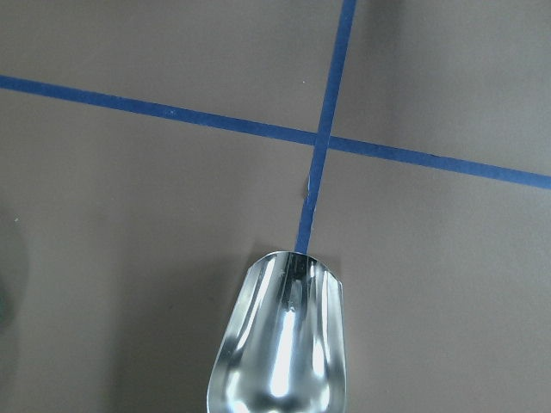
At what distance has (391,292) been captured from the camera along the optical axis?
0.312 metres

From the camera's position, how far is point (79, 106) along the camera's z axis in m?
0.308

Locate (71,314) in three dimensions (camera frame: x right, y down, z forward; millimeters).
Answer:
(-162, 87, 315)

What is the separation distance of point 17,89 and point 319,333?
297mm

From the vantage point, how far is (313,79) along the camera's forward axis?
0.305m

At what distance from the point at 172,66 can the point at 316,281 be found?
197 mm

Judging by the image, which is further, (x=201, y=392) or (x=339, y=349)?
(x=201, y=392)

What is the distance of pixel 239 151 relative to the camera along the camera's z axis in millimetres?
308

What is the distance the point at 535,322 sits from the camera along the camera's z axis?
0.311 m

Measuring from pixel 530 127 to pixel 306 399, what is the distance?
266mm

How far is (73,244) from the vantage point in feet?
1.028

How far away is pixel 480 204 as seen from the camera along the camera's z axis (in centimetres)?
30.7

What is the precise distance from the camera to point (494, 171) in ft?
1.005

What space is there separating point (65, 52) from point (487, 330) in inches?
15.52

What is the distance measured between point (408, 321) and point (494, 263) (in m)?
0.080

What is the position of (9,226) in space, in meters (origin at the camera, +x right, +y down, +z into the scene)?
(-0.211, 0.017, 0.313)

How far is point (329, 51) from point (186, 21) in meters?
0.112

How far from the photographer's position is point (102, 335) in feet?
1.036

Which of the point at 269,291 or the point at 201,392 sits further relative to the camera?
the point at 201,392

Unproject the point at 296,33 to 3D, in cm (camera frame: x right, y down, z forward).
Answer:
(1.5, -13.1, 30.4)
